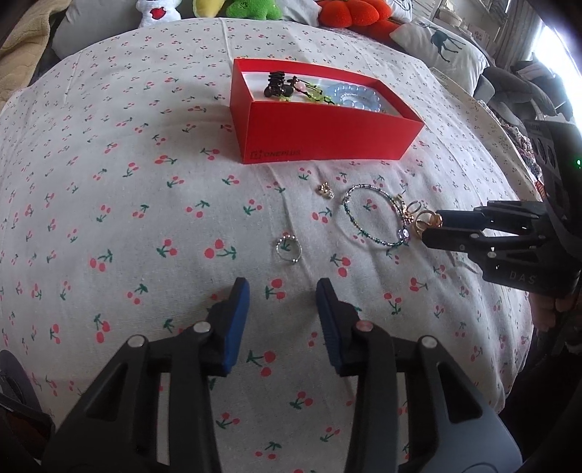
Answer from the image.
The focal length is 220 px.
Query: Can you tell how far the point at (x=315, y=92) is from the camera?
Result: around 186 millimetres
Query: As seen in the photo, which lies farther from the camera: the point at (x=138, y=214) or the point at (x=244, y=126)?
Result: the point at (x=244, y=126)
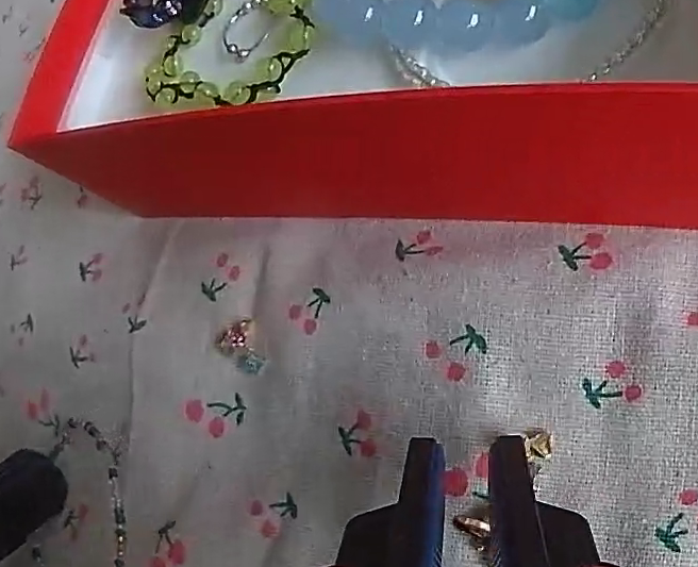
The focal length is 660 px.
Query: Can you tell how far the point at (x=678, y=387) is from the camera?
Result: around 117 millimetres
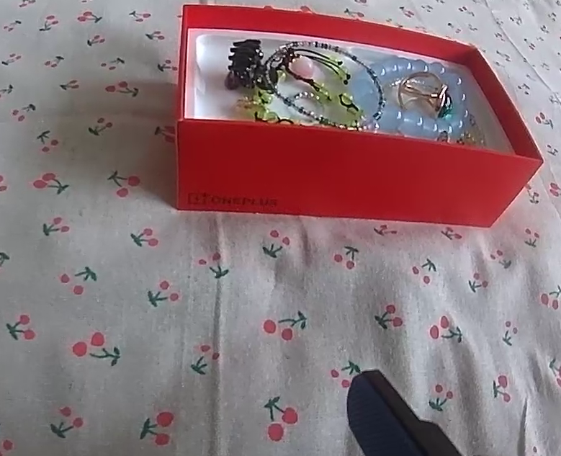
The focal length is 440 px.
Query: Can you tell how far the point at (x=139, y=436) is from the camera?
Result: around 143 millimetres
